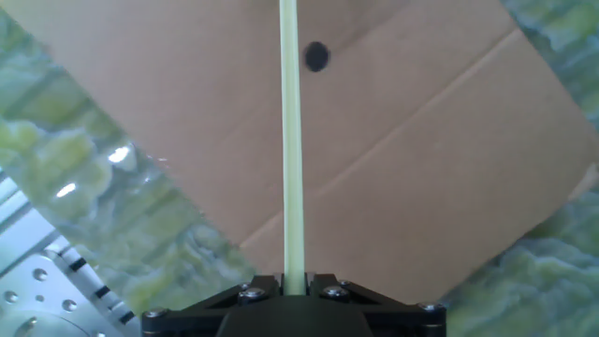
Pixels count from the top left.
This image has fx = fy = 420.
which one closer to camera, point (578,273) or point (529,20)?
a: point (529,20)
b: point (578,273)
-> a
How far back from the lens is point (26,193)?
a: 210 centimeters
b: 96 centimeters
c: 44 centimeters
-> c
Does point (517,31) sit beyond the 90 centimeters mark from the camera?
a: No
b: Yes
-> a
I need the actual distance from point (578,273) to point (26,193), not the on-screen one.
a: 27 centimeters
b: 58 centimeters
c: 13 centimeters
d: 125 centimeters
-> b
